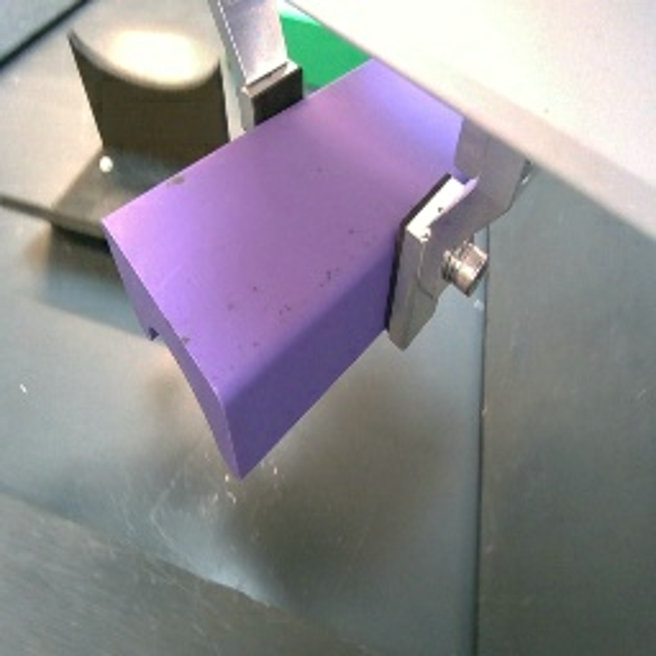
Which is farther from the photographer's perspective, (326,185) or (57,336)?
(57,336)

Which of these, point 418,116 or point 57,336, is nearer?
point 418,116

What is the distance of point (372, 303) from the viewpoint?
11.7 centimetres

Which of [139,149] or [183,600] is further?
[139,149]

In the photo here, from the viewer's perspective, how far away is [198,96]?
11.44 inches

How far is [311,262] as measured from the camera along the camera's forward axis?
0.105 metres

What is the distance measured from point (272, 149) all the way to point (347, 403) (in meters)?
0.138

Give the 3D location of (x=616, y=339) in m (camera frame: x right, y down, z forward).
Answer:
(0.141, 0.004, 0.189)

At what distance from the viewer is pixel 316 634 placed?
170 mm

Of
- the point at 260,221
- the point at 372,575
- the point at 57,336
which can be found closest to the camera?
the point at 260,221

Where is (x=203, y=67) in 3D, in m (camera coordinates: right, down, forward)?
(-0.084, -0.140, 0.285)

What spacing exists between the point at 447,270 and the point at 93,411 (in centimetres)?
21.2

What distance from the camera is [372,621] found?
7.25 inches

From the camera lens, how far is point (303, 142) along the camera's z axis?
0.429ft

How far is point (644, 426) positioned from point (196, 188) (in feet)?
0.614

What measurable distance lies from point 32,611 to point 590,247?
11.64 inches

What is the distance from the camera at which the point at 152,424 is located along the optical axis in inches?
9.01

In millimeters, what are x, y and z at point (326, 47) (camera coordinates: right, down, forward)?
(6, -203, 384)

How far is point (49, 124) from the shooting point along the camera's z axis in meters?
0.369

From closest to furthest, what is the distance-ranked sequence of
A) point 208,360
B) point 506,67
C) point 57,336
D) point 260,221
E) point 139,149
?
point 506,67, point 208,360, point 260,221, point 57,336, point 139,149

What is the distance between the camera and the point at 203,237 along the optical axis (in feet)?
0.358

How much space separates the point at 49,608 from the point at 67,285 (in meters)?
0.178

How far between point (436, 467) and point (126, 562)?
15.9cm
